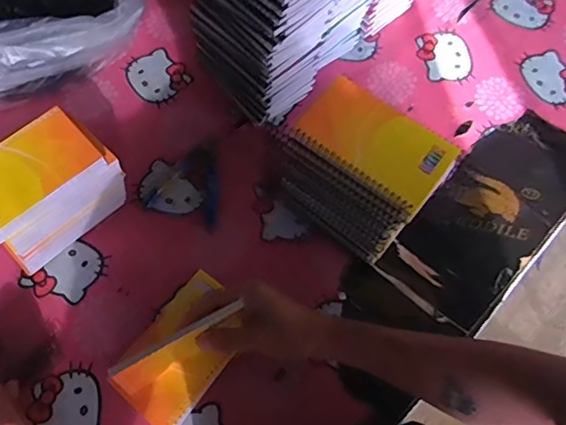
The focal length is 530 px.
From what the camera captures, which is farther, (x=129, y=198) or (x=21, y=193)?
(x=129, y=198)

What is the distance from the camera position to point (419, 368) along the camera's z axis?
471 millimetres

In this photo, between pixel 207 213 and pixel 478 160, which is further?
pixel 478 160

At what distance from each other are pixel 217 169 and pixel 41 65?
0.236 meters

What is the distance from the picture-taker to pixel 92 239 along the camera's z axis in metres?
0.594

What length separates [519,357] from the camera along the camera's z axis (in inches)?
18.15

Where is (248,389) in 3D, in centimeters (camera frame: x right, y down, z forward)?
(-3.6, 17.8, 53.1)

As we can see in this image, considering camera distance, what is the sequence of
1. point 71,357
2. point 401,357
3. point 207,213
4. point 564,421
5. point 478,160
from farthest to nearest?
point 478,160
point 207,213
point 71,357
point 401,357
point 564,421

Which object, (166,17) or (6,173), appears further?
(166,17)

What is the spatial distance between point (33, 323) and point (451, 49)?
637 millimetres

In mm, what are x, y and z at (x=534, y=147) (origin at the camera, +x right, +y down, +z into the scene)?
(313, -80, 703)

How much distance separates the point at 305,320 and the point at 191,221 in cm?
19.4

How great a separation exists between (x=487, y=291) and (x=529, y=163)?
0.183m

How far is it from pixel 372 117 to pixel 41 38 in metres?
0.403

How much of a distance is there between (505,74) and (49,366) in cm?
67.5

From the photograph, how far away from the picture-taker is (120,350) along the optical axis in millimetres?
538

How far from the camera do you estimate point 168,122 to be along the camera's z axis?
0.668m

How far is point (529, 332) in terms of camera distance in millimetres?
1549

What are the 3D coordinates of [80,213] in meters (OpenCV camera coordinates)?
(-0.212, 0.002, 0.542)

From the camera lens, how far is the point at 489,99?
72.6 centimetres

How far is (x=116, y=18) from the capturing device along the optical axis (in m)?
0.621

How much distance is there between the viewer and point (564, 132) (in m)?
0.715

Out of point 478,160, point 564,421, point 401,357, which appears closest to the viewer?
point 564,421
